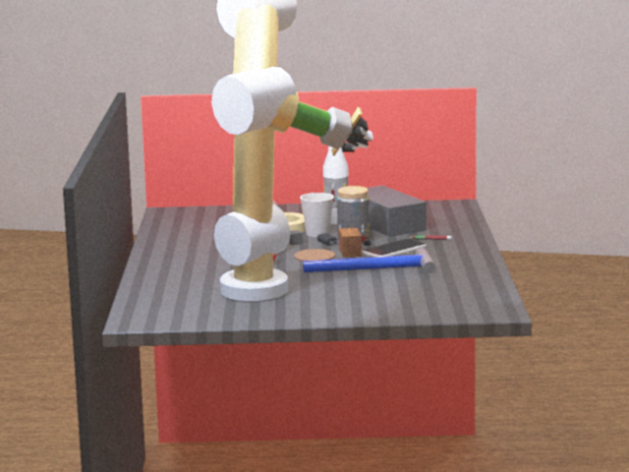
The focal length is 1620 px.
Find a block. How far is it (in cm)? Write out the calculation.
Position in the image: (350, 242)
Endpoints: (350, 228), (350, 256)
Size in the image = 256 - 228 = 28 px
Physical size ≈ 6.5 cm
Distance = focal length * physical size / size in the image = 1620 * 6.5 / 28 = 376.1 cm
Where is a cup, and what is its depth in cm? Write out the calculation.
Position in the image: (316, 212)
Endpoints: (303, 214), (330, 214)
Size in the image = 330 - 303 = 27 px
Physical size ≈ 6.5 cm
Distance = focal length * physical size / size in the image = 1620 * 6.5 / 27 = 390.0 cm
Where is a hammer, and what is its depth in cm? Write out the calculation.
Position in the image: (372, 263)
Endpoints: (326, 259), (431, 260)
Size in the image = sqrt((431 - 326)^2 + (260 - 259)^2) = 105 px
Physical size ≈ 23.0 cm
Distance = focal length * physical size / size in the image = 1620 * 23.0 / 105 = 354.9 cm
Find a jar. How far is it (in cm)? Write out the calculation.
Position in the image: (354, 210)
Endpoints: (337, 214), (369, 214)
Size in the image = 369 - 337 = 32 px
Physical size ≈ 7.3 cm
Distance = focal length * physical size / size in the image = 1620 * 7.3 / 32 = 369.6 cm
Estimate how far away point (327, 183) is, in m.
3.905
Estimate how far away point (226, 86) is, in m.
2.964
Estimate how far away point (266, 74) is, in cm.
298.9
